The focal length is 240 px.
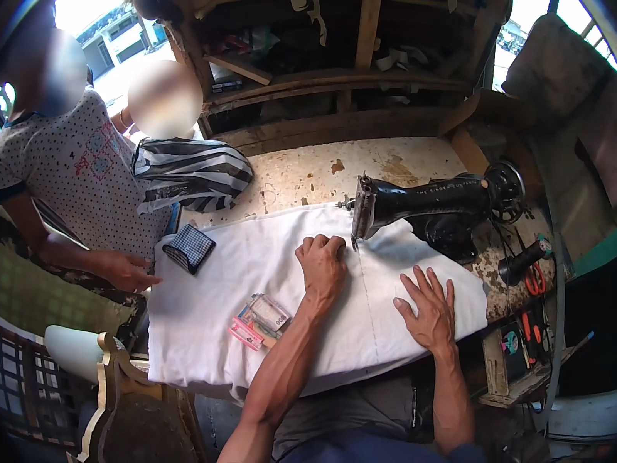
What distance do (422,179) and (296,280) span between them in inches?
16.55

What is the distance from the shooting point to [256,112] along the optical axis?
690 millimetres

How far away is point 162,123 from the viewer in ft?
1.643

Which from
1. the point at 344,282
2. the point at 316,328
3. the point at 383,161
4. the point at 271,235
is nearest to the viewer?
the point at 316,328

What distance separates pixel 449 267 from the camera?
436 millimetres

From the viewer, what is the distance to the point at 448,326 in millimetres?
349

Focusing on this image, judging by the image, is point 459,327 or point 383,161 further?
point 383,161

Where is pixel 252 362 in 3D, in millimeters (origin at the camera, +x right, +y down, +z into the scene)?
(-107, 243, 385)

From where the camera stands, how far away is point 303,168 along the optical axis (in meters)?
0.617

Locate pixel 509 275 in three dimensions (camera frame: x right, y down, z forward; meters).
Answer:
(0.474, 0.100, 0.401)

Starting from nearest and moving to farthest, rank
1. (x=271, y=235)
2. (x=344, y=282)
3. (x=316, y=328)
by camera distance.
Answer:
(x=316, y=328), (x=344, y=282), (x=271, y=235)

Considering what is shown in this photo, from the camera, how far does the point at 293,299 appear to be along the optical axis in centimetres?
44.2

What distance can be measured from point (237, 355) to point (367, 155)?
58.3 cm

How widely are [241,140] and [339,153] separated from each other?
0.336 metres

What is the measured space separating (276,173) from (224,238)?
0.220 metres

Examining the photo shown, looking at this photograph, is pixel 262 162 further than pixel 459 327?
Yes

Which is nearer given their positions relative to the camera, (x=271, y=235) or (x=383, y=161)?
(x=271, y=235)

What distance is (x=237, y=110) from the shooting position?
0.631 meters

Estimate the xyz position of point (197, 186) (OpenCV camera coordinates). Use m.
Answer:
(-0.246, -0.100, 0.476)

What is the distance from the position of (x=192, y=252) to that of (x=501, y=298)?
72.5 centimetres

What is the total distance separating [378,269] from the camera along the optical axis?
1.509ft

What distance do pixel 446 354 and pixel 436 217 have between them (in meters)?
0.301

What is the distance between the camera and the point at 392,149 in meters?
0.635
